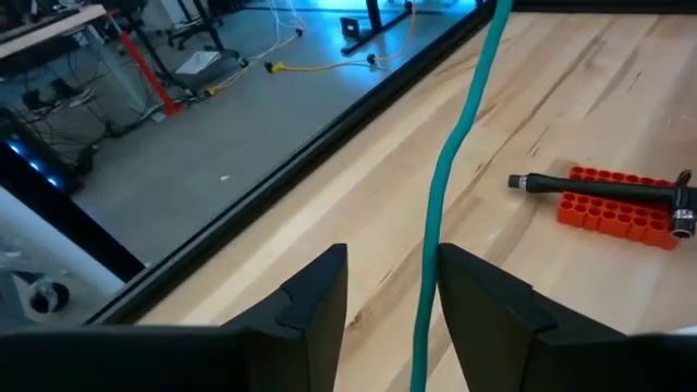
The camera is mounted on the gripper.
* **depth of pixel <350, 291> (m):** 0.25
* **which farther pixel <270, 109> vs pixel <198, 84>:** pixel <198, 84>
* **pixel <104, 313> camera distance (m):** 0.27
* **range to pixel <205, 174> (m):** 1.94
